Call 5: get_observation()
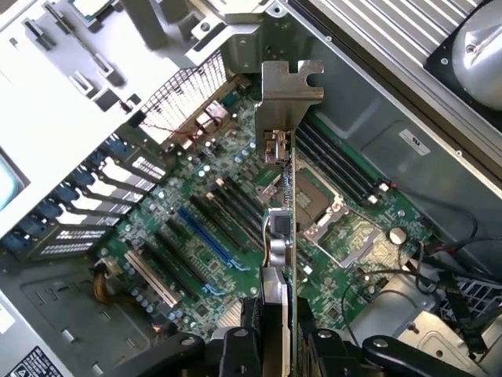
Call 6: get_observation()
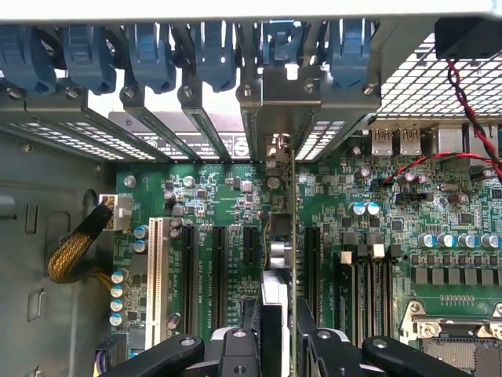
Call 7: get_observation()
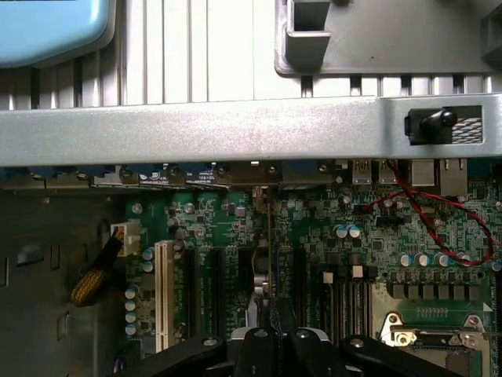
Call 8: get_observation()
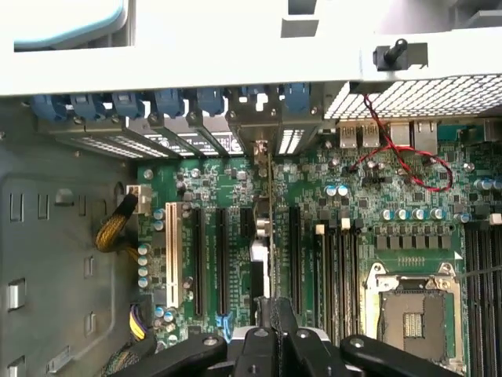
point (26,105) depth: 15.5 cm
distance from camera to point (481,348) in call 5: 27.2 cm
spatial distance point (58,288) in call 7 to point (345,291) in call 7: 19.0 cm
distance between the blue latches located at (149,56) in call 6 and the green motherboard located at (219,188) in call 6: 13.0 cm
